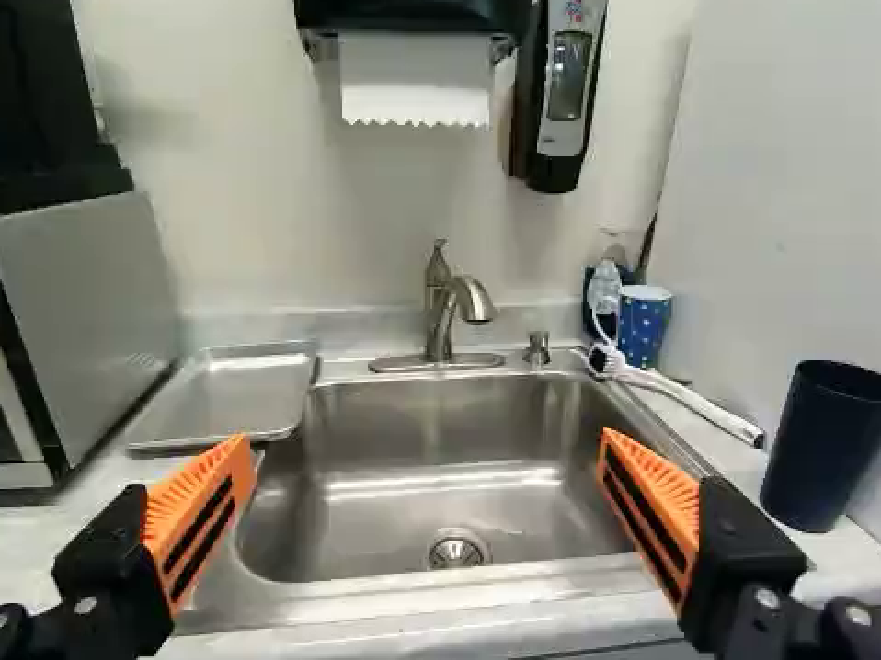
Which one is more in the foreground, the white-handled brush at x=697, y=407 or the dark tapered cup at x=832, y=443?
the dark tapered cup
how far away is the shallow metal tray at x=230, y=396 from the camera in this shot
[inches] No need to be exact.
29 in
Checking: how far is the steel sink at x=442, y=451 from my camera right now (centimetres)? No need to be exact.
83 cm
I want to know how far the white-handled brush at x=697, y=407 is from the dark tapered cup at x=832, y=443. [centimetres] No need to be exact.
25 cm
